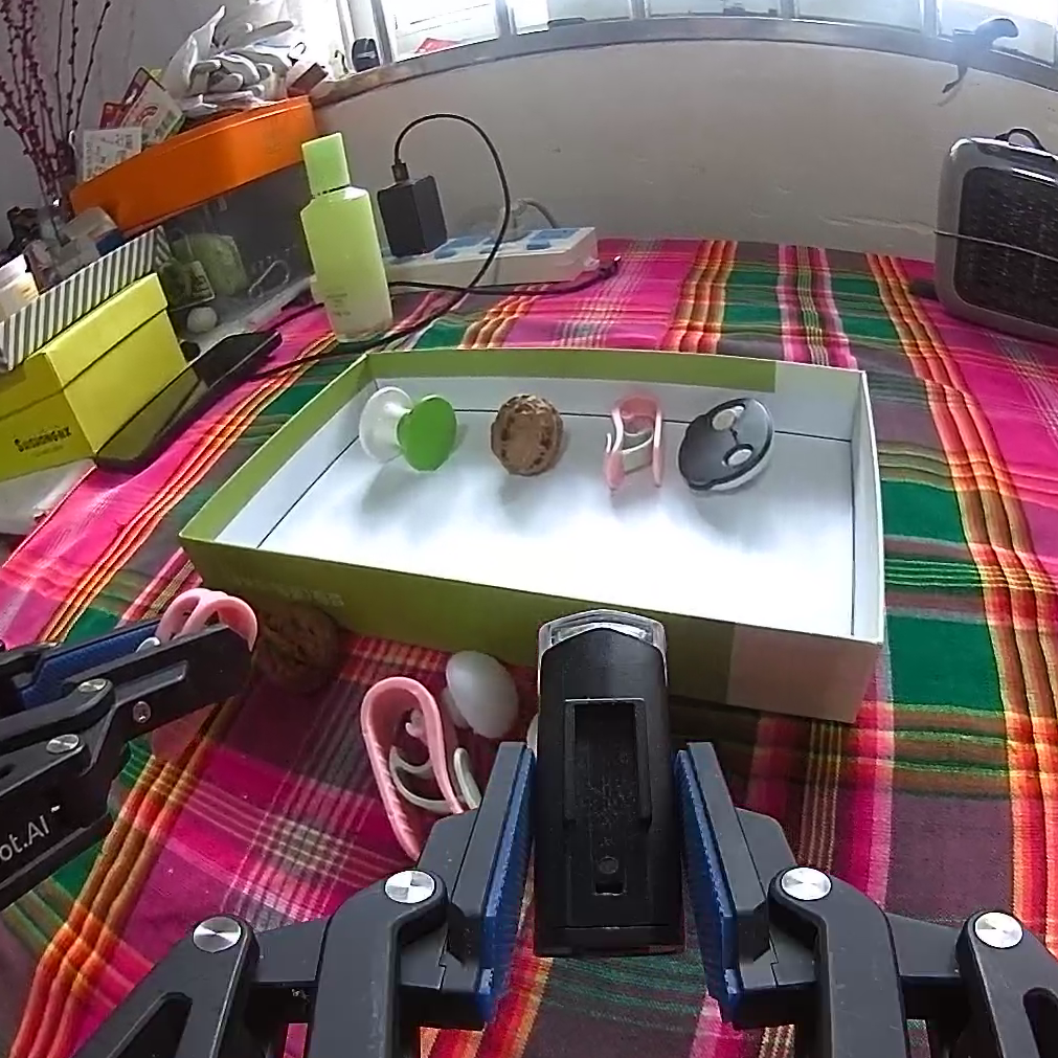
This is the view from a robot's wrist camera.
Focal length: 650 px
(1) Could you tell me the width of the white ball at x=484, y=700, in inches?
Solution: 0.8in.
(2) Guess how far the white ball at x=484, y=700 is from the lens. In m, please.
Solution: 0.167m.
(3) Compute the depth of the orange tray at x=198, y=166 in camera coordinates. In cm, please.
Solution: 41.2cm.
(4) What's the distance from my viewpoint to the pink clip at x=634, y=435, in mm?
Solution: 254mm.
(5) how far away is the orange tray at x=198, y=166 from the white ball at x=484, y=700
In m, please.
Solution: 0.604m.
